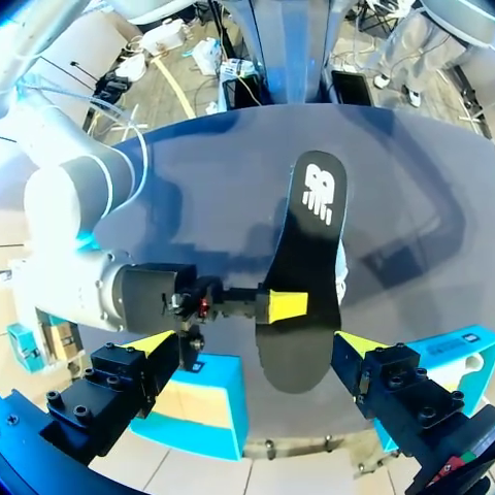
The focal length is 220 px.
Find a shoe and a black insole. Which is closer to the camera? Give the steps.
Shoe: pixel (416, 103), depth ≈ 100.9 cm
Black insole: pixel (294, 345), depth ≈ 20.3 cm
Compare the depths: 20.3 < 100.9
Closer to the camera: black insole
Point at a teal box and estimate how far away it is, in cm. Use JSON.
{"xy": [221, 371], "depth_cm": 44.3}
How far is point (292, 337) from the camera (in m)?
0.20
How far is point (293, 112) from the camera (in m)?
0.47
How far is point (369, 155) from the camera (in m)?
0.45
